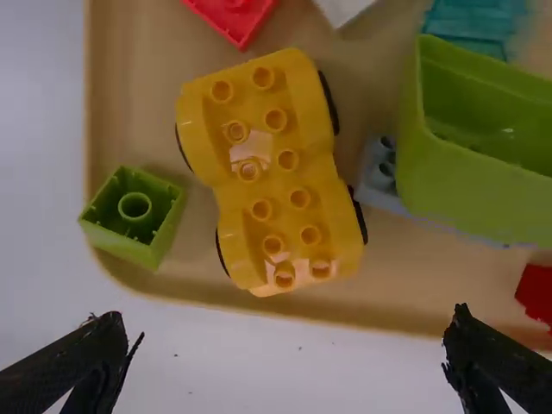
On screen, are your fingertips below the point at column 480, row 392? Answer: no
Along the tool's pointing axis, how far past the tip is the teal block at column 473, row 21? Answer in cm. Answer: 8.1 cm
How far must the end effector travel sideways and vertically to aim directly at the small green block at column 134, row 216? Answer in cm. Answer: left 6.8 cm, up 0.2 cm
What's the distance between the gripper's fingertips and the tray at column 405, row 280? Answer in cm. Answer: 10.0 cm
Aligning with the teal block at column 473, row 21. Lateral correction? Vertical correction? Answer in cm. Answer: right 7.5 cm, up 8.2 cm
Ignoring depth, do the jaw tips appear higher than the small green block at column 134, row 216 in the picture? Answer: no
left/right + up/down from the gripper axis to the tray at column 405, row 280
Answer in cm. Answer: right 6.3 cm, down 3.6 cm
